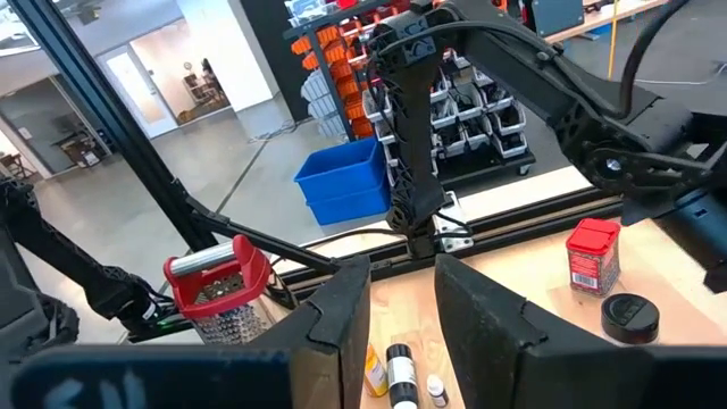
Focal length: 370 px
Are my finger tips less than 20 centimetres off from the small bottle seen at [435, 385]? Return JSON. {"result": false}
